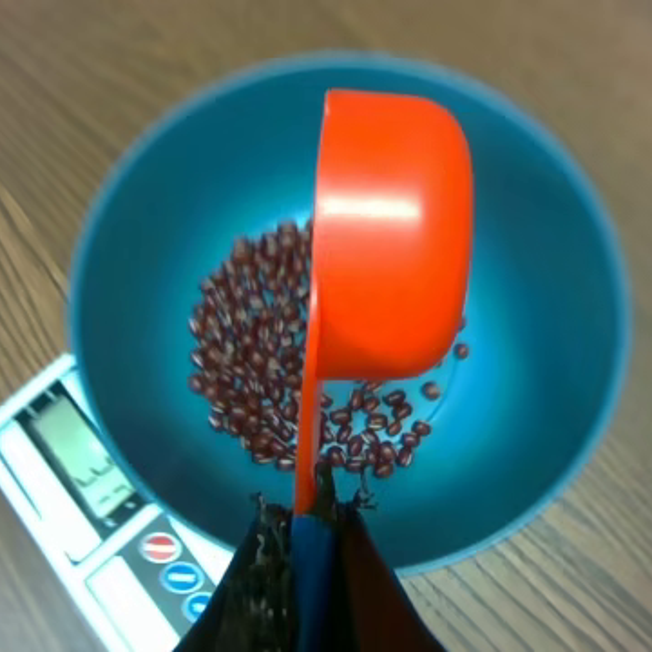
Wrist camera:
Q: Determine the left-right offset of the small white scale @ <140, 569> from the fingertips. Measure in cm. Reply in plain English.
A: The off-center distance of the small white scale @ <140, 569> from the gripper centerline is 7.4 cm left.
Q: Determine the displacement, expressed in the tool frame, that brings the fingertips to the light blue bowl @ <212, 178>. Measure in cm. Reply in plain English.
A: The fingertips will meet the light blue bowl @ <212, 178> after a gripper-frame move of 4.5 cm left, 2.9 cm up and 15.5 cm forward.
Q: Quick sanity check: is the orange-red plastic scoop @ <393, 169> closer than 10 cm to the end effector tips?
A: yes
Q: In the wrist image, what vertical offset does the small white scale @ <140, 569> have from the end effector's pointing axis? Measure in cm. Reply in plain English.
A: The tool-frame vertical offset from the gripper line to the small white scale @ <140, 569> comes out to 11.1 cm down.
